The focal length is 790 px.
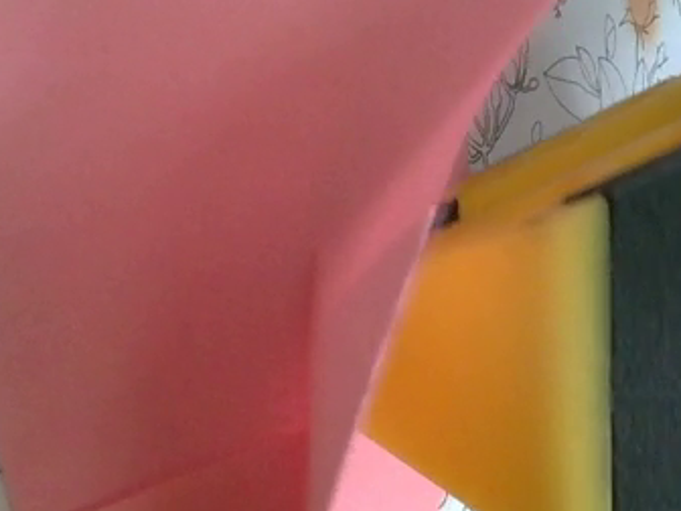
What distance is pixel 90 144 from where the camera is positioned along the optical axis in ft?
0.287

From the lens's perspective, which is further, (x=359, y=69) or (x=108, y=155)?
(x=359, y=69)

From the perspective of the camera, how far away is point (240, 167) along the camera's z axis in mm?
102

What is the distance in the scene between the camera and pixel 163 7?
96mm

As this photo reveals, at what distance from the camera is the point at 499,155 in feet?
0.504

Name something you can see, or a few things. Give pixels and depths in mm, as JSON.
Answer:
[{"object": "paper", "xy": [232, 136], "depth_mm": 101}]

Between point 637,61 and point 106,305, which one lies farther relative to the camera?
point 637,61

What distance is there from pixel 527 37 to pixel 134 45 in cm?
9.7

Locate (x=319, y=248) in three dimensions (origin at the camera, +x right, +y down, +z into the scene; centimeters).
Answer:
(-0.3, -0.1, 10.9)

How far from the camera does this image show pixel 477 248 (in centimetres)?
7.4

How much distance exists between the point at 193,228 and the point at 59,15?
0.091ft

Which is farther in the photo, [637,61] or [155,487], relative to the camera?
[637,61]

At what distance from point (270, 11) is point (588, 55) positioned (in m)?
0.102

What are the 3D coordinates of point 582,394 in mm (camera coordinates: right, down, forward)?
(21, 12, 69)

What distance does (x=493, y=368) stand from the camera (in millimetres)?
74

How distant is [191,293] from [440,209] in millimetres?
38

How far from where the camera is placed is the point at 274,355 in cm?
10.2

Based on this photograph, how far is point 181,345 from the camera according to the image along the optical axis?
0.093 metres
